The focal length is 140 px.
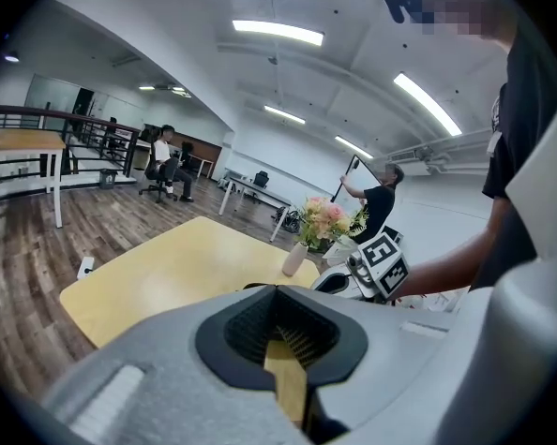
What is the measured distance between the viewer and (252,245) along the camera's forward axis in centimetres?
60.6

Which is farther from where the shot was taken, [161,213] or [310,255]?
[310,255]

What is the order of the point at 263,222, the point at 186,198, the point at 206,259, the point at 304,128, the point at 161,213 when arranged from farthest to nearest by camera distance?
the point at 304,128 > the point at 263,222 > the point at 186,198 > the point at 161,213 > the point at 206,259

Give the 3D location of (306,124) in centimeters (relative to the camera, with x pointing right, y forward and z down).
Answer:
(101.4, 442.6, -356.0)

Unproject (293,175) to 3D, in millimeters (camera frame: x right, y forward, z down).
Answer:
(591, 5176, -1782)

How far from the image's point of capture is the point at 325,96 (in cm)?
277.7

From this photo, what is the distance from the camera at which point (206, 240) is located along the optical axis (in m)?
0.490

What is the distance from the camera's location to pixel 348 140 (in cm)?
343.3

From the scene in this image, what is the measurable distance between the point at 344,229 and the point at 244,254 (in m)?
0.361

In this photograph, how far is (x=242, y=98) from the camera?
402.0 centimetres

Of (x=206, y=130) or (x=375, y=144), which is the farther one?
(x=206, y=130)

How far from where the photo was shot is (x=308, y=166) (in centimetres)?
505.0

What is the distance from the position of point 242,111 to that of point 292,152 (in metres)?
2.598

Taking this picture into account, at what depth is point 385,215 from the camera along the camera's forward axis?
124.6 cm

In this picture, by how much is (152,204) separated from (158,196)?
42.4 cm

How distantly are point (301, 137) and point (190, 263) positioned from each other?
225.32 inches

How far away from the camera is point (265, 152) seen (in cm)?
508.9

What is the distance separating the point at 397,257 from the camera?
17.1 centimetres

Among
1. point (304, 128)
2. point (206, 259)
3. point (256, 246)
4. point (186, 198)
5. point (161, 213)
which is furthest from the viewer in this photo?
point (304, 128)

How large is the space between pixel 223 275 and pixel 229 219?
2518 millimetres

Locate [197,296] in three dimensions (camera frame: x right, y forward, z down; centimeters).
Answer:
(-18.1, 27.2, 16.8)

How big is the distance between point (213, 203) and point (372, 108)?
4425mm

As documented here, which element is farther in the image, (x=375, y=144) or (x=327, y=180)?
(x=327, y=180)
